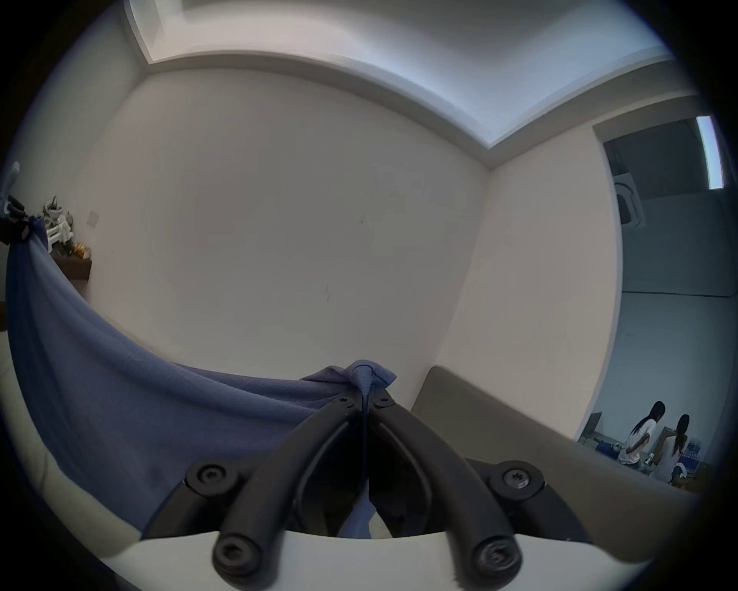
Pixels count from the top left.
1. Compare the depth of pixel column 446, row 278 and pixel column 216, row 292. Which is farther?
Pixel column 446, row 278 is the more distant one.
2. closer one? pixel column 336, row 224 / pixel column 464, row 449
Pixel column 464, row 449, I think.
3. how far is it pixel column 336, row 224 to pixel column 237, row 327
Around 67.5 cm.
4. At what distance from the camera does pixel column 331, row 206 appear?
Estimated at 97.9 cm.
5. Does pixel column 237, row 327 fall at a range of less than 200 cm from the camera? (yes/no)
yes
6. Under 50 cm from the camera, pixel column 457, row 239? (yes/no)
no
